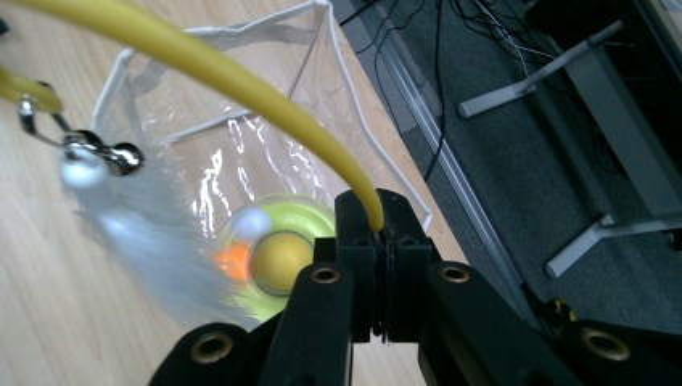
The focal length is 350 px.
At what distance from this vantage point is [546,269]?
4.712 feet

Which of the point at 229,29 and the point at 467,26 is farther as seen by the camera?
the point at 467,26

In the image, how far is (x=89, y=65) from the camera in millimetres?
430

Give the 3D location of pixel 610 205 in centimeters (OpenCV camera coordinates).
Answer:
(129.2, 5.9, 166.0)

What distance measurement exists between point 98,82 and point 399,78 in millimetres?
1182

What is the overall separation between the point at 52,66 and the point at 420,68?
131.2 centimetres

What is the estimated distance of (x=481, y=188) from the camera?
4.698 ft

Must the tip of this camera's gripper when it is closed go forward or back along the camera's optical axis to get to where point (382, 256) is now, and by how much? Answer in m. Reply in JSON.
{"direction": "back", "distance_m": 0.027}

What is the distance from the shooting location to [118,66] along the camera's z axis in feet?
1.439

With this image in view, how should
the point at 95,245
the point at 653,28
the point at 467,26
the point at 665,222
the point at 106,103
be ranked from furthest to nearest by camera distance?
the point at 467,26, the point at 665,222, the point at 653,28, the point at 106,103, the point at 95,245

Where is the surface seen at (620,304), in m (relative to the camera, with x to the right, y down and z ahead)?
(1.240, 0.497, 1.538)

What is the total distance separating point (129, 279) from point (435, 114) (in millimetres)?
1292

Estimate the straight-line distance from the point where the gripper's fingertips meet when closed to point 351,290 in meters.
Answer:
0.045

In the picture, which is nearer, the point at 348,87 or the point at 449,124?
the point at 348,87

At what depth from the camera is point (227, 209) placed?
0.446 meters

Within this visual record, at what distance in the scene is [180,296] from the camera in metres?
0.405

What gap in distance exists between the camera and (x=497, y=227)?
1.413 m

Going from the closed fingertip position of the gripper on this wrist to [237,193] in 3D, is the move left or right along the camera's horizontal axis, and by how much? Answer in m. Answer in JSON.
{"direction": "left", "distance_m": 0.143}

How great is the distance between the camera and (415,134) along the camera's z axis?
54.60 inches

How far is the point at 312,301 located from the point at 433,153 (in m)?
1.389

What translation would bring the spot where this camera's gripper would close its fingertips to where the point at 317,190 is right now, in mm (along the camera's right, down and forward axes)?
(-41, -9, 382)

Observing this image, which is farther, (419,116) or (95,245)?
(419,116)

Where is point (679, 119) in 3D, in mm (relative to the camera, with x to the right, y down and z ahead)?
(1219, -262, 1251)

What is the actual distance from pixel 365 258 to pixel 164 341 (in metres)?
0.398

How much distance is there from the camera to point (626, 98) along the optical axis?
1.328m

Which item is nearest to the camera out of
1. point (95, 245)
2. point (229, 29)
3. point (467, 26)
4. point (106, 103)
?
point (95, 245)

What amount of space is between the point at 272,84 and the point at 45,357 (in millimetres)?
412
